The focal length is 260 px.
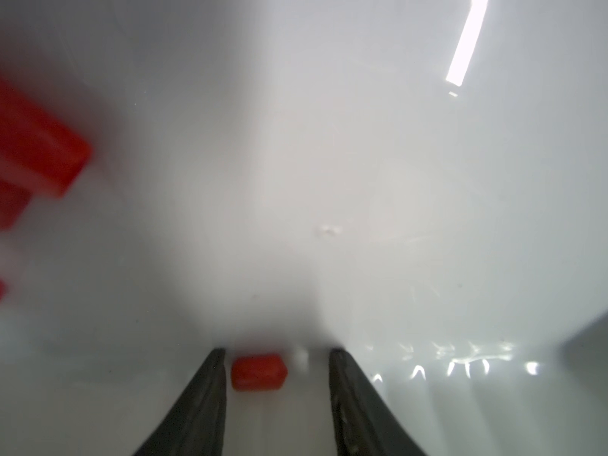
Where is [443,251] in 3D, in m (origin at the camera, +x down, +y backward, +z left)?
(0.005, -0.066, -0.034)

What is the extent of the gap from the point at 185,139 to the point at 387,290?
0.203 ft

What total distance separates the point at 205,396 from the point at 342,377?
41 millimetres

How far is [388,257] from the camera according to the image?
0.066 meters

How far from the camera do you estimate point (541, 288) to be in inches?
3.08

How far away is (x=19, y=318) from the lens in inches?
2.63

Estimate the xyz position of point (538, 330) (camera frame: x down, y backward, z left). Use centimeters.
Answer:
(3.2, -9.3, -7.8)

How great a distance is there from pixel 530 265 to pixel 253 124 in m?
0.077

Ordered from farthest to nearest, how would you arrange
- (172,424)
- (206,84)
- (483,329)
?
(483,329) > (172,424) > (206,84)

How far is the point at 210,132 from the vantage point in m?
0.042

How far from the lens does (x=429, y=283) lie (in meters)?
0.073

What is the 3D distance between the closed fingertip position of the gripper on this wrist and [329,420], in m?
0.023

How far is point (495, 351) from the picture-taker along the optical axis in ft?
0.332

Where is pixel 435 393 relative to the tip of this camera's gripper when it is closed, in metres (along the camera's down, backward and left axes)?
(0.010, -0.007, -0.058)

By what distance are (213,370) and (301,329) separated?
0.102ft

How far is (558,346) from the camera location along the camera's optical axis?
3.96 inches

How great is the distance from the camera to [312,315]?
0.076 meters

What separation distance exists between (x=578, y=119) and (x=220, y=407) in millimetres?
113

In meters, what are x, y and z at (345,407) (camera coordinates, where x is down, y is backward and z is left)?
(0.051, -0.080, -0.012)

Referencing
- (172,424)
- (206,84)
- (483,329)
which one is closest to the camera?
(206,84)

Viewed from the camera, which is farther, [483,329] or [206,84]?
[483,329]

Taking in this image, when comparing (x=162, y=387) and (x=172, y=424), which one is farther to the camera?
(x=162, y=387)

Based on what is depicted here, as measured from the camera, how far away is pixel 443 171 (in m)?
0.053

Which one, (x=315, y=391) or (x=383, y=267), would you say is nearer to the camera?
(x=383, y=267)

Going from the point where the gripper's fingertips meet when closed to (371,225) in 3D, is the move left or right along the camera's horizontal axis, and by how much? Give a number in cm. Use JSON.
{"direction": "right", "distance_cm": 2.4}

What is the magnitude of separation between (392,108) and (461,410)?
0.356 feet
